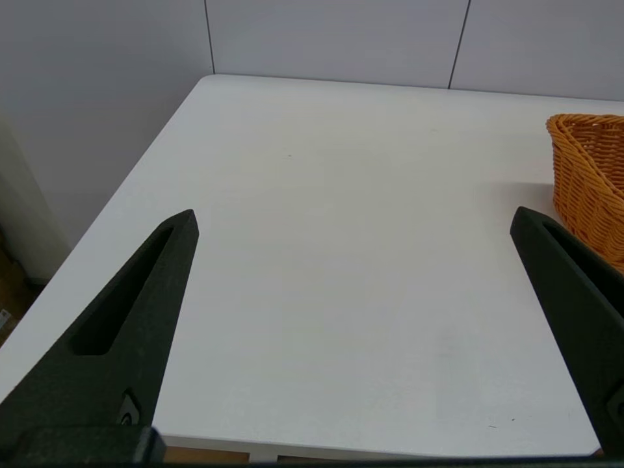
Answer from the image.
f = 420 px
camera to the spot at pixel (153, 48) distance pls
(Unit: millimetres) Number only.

696

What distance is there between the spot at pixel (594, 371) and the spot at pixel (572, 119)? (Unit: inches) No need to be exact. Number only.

17

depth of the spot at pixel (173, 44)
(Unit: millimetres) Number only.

688

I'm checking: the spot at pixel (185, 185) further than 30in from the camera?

No.

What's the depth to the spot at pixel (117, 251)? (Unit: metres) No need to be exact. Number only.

0.39

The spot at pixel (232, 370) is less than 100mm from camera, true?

No.

